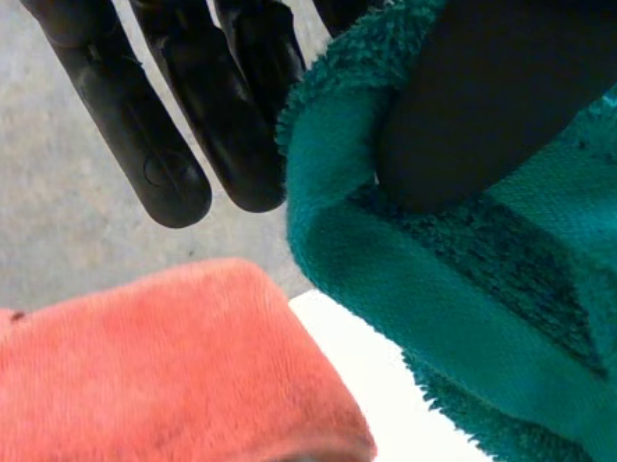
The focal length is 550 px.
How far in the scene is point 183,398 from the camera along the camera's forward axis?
0.254m

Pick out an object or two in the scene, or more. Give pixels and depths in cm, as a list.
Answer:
- orange cloth (84, 408): 23.5 cm

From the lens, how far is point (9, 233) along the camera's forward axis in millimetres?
561

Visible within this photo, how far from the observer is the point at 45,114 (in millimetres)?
551

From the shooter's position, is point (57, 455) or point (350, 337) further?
point (350, 337)

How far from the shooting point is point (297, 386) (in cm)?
24.5

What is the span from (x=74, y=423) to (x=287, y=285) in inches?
16.70

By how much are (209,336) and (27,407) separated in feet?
0.268

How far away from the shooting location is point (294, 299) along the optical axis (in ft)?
2.117

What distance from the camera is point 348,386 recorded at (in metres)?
0.417

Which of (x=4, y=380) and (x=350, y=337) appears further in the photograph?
(x=350, y=337)

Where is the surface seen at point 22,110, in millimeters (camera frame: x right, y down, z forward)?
(-284, -120, 545)

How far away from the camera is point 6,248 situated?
563 mm

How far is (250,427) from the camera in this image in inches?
9.36

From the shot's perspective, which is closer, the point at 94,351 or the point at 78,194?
the point at 94,351

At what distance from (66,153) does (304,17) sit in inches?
11.51

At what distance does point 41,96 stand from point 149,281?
354 mm

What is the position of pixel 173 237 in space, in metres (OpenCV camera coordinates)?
(-0.147, 0.007, 0.603)
